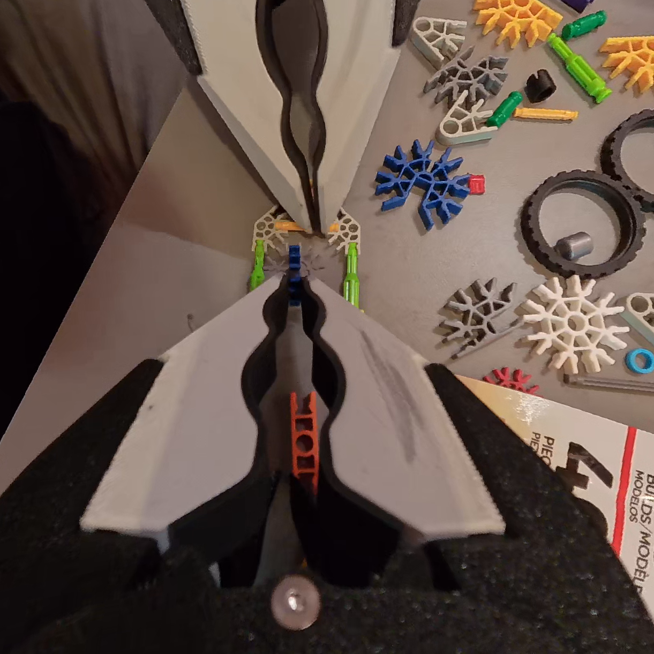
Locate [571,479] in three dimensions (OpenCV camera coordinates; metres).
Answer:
(0.080, 0.050, 0.149)

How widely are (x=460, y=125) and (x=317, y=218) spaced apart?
7.8 cm

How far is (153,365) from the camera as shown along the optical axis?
92 millimetres

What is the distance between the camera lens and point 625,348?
174 mm

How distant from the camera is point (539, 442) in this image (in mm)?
151

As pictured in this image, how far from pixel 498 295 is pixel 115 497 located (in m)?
0.15

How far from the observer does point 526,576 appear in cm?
6.0

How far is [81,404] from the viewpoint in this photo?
16.5cm

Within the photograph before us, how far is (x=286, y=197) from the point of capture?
0.15 m

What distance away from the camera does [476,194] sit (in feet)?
0.61

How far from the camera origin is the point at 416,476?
0.07 meters

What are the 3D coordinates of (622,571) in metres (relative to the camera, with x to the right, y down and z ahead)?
(0.040, 0.033, 0.062)

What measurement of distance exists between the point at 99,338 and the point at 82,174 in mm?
194

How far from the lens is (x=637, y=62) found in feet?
0.63

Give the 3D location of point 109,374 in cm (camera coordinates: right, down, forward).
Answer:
(-8.8, 1.9, 16.7)

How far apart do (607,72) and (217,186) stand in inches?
7.01
